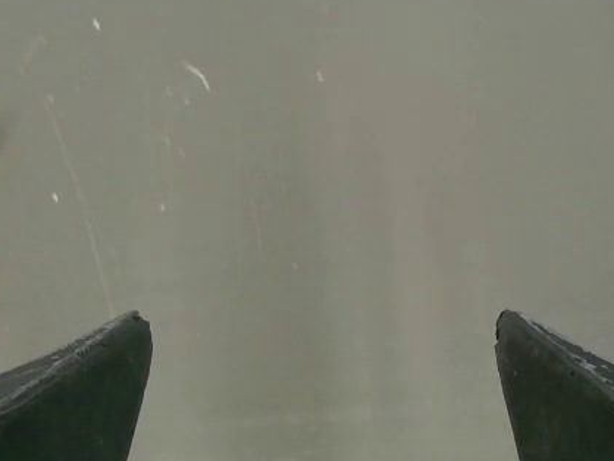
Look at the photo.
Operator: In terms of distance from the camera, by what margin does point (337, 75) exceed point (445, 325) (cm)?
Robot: 7.8 cm
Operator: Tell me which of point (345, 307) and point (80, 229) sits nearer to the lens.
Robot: point (345, 307)
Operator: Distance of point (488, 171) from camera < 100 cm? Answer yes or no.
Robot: yes
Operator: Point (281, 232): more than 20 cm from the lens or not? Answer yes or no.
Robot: yes
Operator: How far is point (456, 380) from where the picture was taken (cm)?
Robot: 44.0 cm
